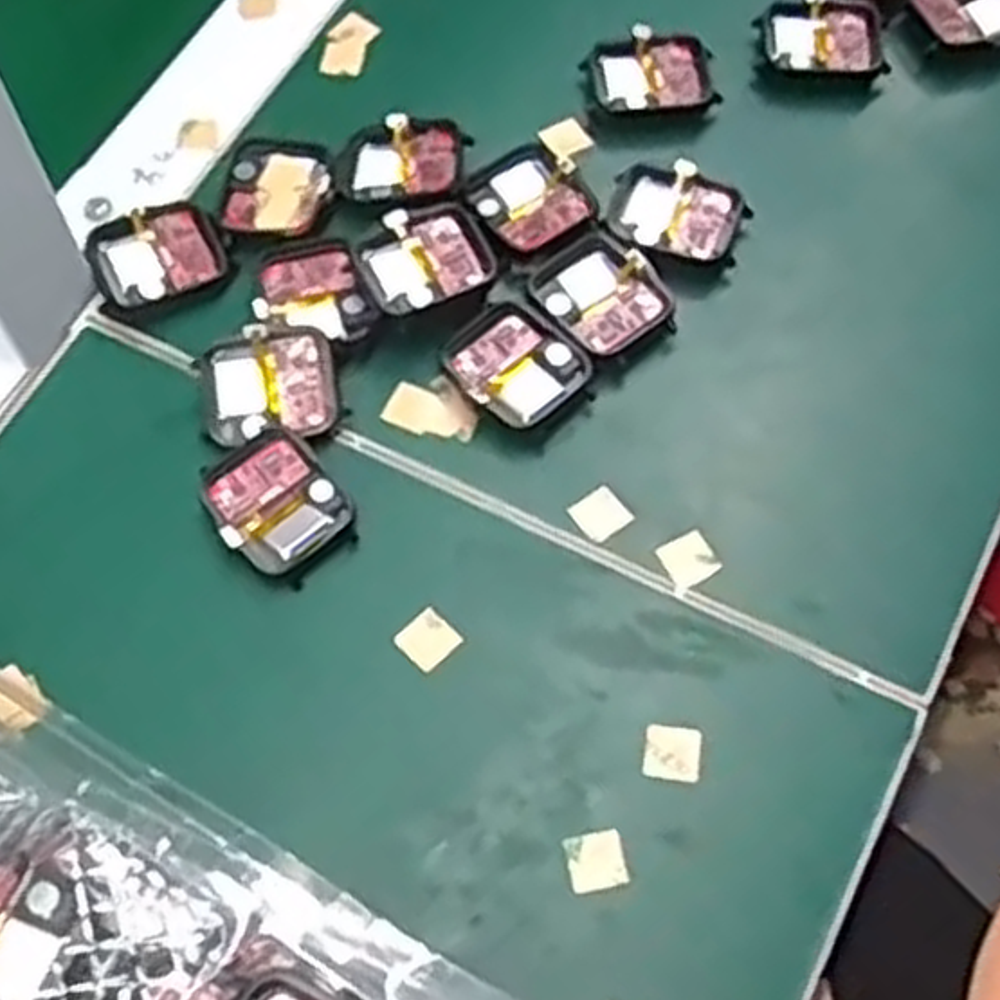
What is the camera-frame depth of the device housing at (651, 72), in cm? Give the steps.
Edges: (583, 72), (712, 72)
True size across the line of sight ~ 4.7 cm
Size in the image = 712 - 583 = 129 px
Focal length ~ 1290 px
Depth = focal length * true size / size in the image = 1290 * 4.7 / 129 = 47.0 cm
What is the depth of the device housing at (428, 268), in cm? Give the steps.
Edges: (363, 280), (492, 249)
True size across the line of sight ~ 4.4 cm
Size in the image = sqrt((492 - 363)**2 + (280 - 249)**2) = 133 px
Depth = focal length * true size / size in the image = 1290 * 4.4 / 133 = 42.7 cm
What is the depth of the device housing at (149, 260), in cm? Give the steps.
Edges: (93, 281), (220, 234)
True size across the line of sight ~ 4.7 cm
Size in the image = sqrt((220 - 93)**2 + (281 - 234)**2) = 135 px
Depth = focal length * true size / size in the image = 1290 * 4.7 / 135 = 44.9 cm
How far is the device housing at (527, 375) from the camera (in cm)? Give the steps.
Edges: (468, 325), (566, 412)
True size across the line of sight ~ 4.3 cm
Size in the image = sqrt((566 - 468)**2 + (412 - 325)**2) = 131 px
Depth = focal length * true size / size in the image = 1290 * 4.3 / 131 = 42.3 cm
